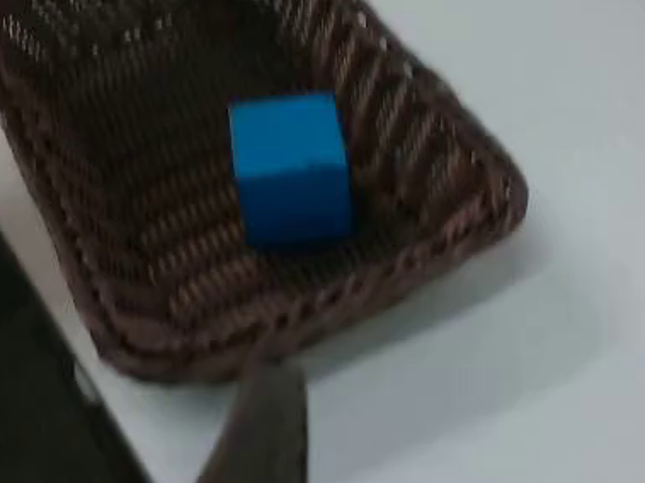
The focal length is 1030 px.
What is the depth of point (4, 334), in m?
1.43
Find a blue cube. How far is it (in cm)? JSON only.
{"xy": [290, 157], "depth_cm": 45.7}
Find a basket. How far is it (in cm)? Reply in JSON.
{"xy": [114, 45], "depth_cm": 60.3}
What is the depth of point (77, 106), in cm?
57.2
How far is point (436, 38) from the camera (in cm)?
59.9
